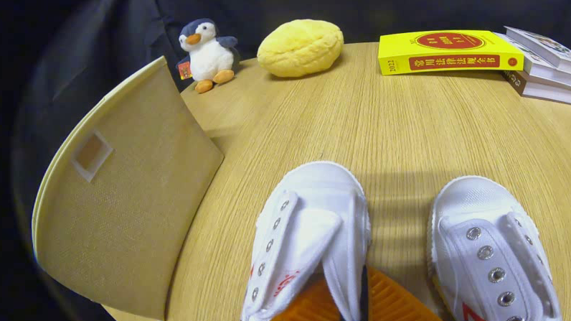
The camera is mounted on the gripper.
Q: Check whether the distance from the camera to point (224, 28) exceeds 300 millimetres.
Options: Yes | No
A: Yes
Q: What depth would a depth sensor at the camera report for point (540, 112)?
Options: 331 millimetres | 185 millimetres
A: 185 millimetres
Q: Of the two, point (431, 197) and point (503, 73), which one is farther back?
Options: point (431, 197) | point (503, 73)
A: point (503, 73)
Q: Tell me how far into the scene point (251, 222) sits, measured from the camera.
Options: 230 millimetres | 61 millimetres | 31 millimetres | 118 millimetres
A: 230 millimetres
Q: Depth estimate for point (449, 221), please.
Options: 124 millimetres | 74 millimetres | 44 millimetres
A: 124 millimetres
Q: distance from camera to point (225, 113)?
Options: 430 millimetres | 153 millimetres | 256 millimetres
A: 430 millimetres
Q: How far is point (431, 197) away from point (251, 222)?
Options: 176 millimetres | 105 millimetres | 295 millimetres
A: 176 millimetres
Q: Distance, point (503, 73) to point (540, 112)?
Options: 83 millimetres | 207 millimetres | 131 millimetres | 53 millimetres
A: 131 millimetres
